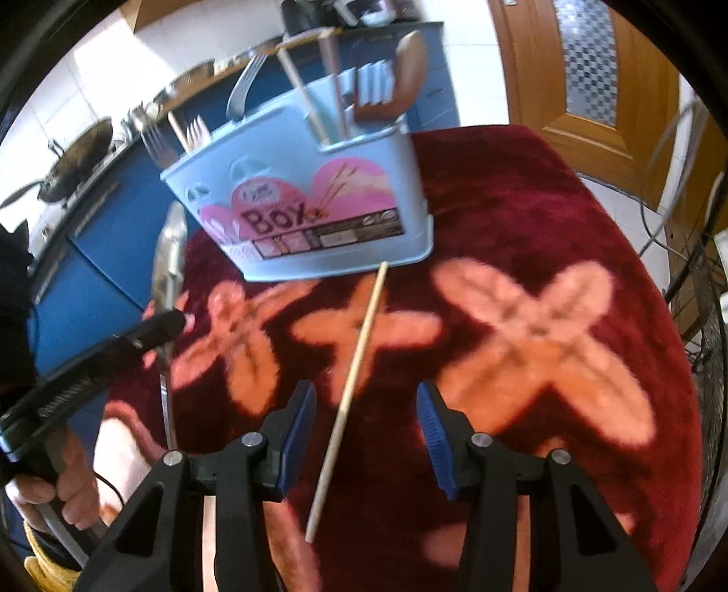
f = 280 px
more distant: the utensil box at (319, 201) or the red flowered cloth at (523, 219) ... the red flowered cloth
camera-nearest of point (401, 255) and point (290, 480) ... point (290, 480)
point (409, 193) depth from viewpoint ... 0.17 m
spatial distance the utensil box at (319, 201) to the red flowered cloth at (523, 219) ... 0.17 m
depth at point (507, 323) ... 0.16 m
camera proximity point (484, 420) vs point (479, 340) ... point (484, 420)
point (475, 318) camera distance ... 0.16 m
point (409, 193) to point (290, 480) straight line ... 0.17 m
